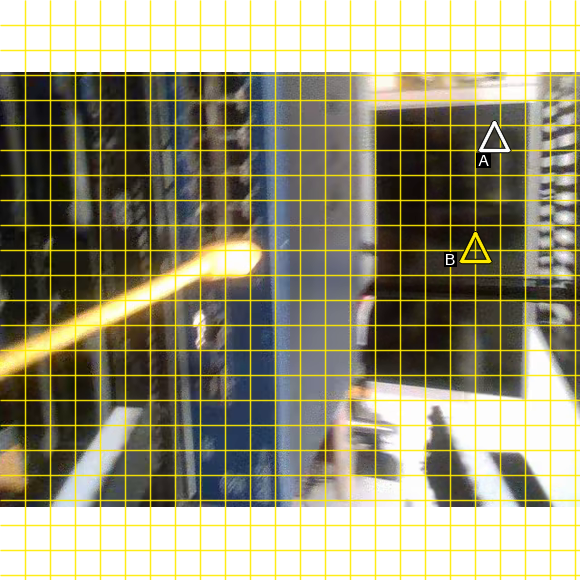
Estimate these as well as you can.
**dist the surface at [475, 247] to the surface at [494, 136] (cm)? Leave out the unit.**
26

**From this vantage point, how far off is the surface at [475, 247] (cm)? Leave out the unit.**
133

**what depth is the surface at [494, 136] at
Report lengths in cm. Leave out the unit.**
127

